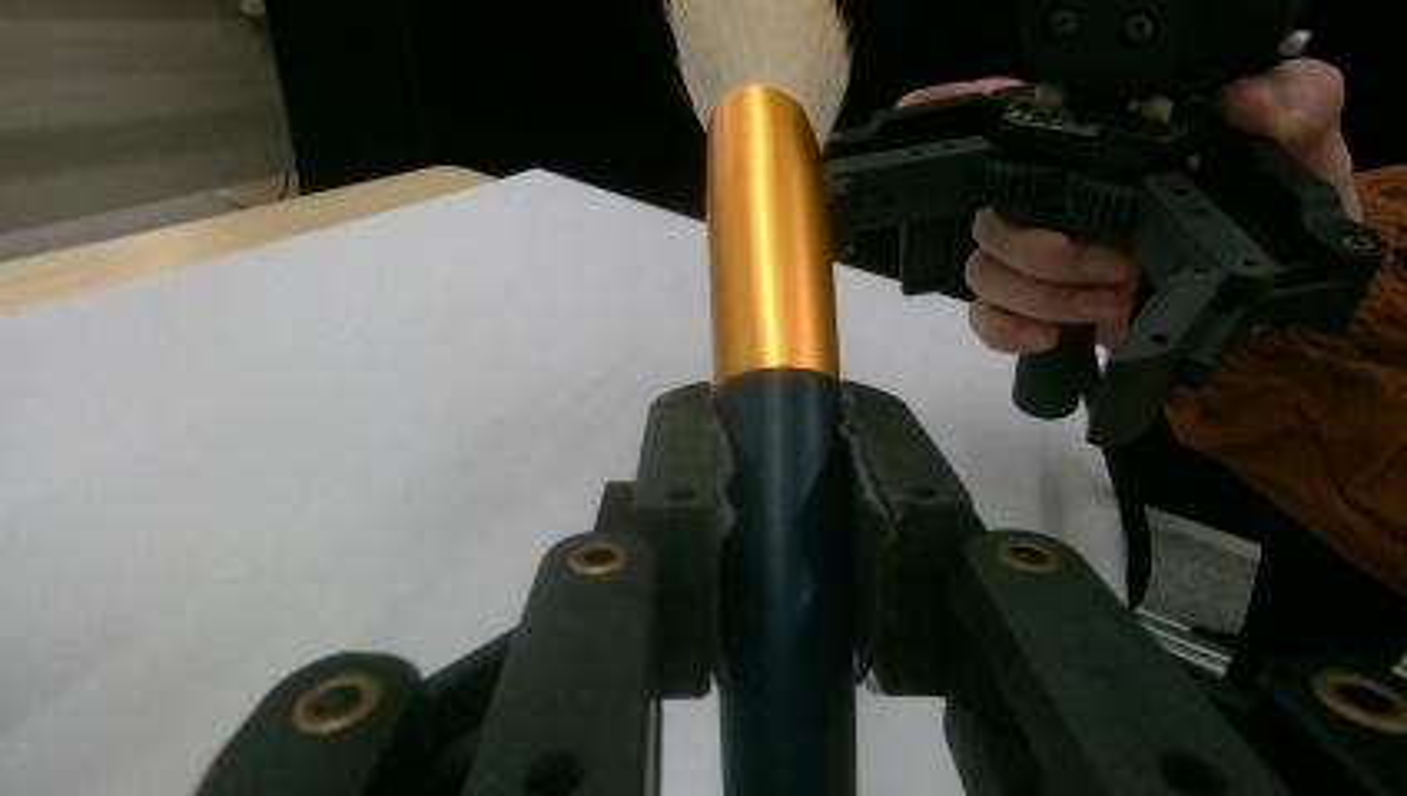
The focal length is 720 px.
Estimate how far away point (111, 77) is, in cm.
130.4
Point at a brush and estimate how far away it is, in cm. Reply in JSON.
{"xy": [764, 48], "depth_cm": 10.2}
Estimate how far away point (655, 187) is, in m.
1.19
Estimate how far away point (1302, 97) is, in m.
0.18
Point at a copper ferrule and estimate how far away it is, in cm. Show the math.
Location: (768, 217)
Opposite edges: (712, 236), (828, 231)
Apparent size = sqrt((828 - 712)^2 + (236 - 231)^2) = 116 px
Actual size ≈ 1.5 cm
Depth = focal length * actual size / apparent size = 720 * 1.5 / 116 = 9.3 cm
